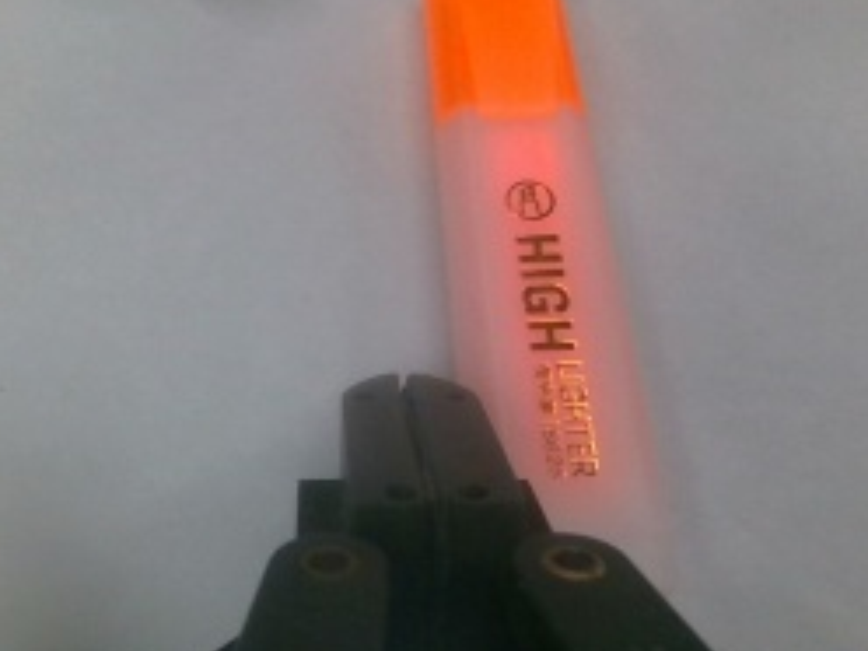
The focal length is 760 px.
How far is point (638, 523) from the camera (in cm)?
10.7
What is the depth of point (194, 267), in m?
0.130
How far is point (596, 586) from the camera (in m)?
0.066
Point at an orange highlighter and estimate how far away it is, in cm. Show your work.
Location: (540, 320)
Endpoints: (451, 296), (612, 263)
Apparent size = √((612 − 451)² + (296 − 263)²) = 164 px
Real size ≈ 2.4 cm
Depth = focal length × real size / apparent size = 760 × 2.4 / 164 = 11.1 cm
